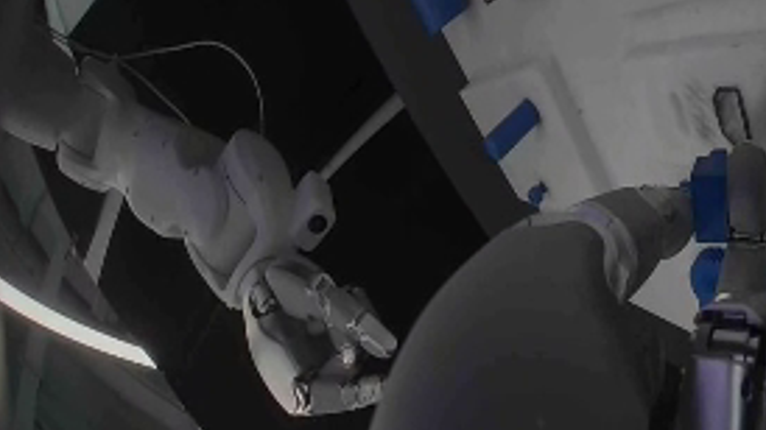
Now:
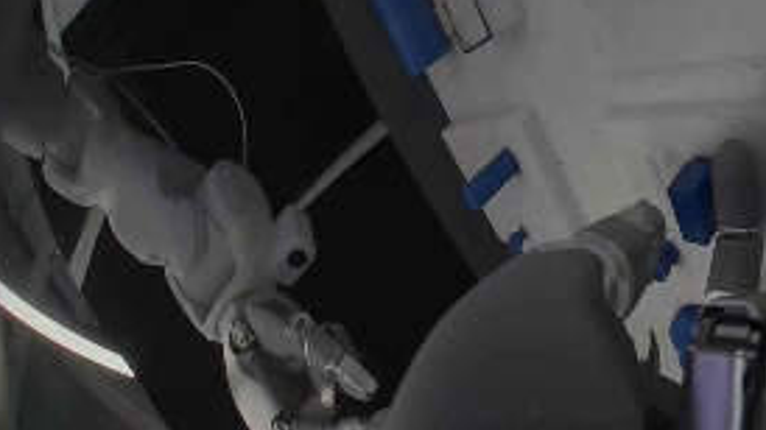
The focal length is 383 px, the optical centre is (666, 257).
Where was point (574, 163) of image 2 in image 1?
[595, 108]
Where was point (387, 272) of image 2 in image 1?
[402, 245]
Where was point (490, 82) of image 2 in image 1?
[510, 34]
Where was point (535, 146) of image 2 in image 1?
[555, 94]
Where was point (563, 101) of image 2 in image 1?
[584, 46]
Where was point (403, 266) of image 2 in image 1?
[419, 239]
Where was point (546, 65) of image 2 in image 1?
[568, 11]
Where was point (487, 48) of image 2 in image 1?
out of view
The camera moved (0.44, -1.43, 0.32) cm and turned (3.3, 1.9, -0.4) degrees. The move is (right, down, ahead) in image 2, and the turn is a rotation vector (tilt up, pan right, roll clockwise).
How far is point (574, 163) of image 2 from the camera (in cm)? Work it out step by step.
Match in image 1: (595, 108)
Lens distortion: too large to triangulate
Depth ≈ 21.6 cm
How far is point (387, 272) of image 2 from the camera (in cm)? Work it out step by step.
Match in image 1: (402, 245)
Lens distortion: too large to triangulate
Depth ≈ 97.1 cm
